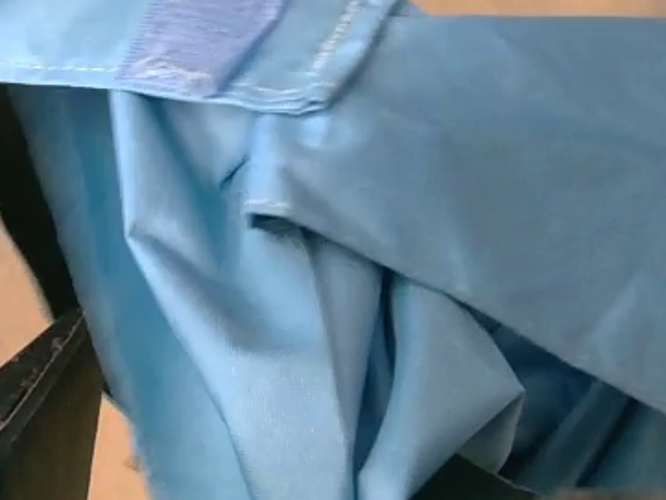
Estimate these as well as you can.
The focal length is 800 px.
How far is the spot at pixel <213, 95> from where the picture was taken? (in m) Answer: 0.127 meters
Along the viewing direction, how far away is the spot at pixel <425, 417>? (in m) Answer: 0.093 meters
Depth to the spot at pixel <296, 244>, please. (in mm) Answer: 112 millimeters
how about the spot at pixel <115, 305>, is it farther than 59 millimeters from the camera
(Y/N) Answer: Y
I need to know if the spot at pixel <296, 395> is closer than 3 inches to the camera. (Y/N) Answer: N
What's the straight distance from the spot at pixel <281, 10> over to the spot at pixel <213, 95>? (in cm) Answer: 2.3 centimeters
